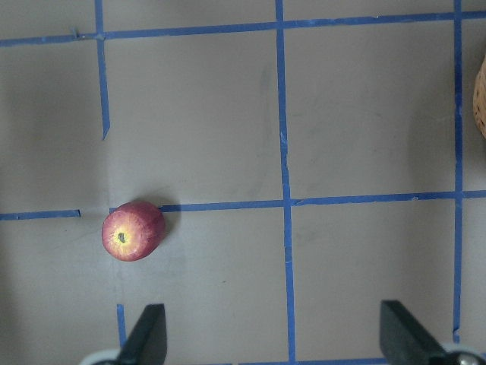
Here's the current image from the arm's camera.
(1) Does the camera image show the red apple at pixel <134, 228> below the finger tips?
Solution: No.
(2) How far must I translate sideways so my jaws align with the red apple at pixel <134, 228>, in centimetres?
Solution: 14.8 centimetres left.
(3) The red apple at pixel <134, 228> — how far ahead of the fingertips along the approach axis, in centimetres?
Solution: 27.1 centimetres.
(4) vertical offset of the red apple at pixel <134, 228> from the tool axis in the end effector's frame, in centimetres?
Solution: 2.9 centimetres down.
